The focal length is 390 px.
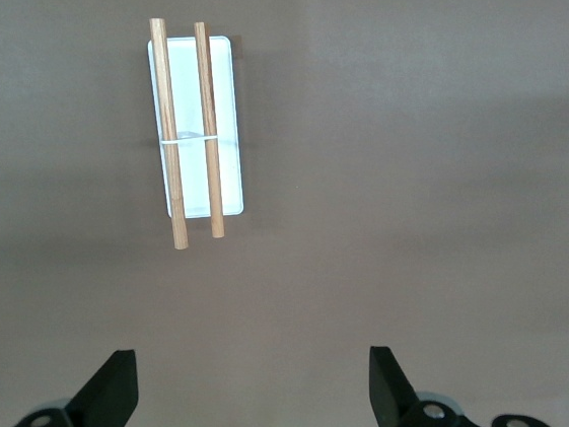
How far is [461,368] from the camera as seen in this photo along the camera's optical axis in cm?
68.9

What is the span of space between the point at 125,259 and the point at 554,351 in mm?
747

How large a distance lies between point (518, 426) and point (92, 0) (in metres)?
0.577

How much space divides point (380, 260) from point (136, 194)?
37.7cm

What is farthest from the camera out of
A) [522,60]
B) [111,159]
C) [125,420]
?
[522,60]

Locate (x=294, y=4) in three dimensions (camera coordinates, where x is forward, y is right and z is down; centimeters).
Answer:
(50.7, 1.3, -27.4)

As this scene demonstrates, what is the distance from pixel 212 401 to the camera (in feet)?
2.114

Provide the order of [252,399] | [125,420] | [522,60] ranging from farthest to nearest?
[252,399] → [522,60] → [125,420]

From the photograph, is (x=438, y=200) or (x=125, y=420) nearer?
(x=125, y=420)

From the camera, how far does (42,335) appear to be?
22.78 inches

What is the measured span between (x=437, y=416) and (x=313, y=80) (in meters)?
0.492

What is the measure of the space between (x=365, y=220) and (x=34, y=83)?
19.20 inches

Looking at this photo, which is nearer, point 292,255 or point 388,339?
point 292,255

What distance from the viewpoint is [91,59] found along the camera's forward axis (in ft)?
1.620

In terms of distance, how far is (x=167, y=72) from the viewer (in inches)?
15.24

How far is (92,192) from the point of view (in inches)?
21.08

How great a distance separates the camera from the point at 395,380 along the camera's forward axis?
0.123 m

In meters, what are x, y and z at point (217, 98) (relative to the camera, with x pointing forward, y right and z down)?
(0.515, -0.088, -0.151)

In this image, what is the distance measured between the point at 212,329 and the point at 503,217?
49.1cm

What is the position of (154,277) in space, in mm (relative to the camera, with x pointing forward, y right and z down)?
(578, -192, 94)

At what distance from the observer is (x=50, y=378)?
1.961 ft

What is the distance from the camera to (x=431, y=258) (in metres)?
0.627

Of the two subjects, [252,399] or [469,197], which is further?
[252,399]
